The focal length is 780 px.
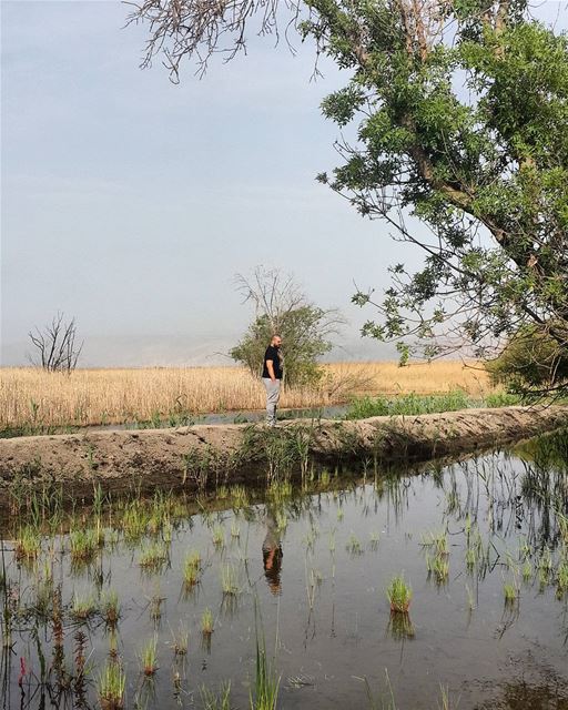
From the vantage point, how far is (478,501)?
412 inches

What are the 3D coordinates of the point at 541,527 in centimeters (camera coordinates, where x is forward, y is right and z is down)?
(879, 290, 194)

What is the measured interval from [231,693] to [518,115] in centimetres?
813

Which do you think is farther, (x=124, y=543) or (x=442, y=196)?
(x=442, y=196)

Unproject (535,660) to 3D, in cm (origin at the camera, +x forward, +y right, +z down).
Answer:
(505, 162, 197)

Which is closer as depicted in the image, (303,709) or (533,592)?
(303,709)

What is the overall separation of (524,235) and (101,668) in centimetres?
703

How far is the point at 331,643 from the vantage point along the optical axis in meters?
5.32

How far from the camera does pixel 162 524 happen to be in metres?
9.12

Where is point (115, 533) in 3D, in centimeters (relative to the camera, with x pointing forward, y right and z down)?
(860, -185, 196)

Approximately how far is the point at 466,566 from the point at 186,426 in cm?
638

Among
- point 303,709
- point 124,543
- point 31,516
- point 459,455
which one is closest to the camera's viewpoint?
point 303,709

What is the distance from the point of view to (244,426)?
12.8m

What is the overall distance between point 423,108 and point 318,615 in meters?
6.65

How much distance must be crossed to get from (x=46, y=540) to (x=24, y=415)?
1151 centimetres

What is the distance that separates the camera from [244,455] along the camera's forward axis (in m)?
12.4

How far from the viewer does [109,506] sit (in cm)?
1015

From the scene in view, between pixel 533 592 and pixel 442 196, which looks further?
pixel 442 196

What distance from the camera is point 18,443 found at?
1070cm

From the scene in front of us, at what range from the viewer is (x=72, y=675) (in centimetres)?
477

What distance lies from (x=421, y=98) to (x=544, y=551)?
228 inches

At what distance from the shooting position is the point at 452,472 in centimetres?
1307

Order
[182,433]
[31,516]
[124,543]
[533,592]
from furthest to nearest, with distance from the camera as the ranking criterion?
[182,433], [31,516], [124,543], [533,592]
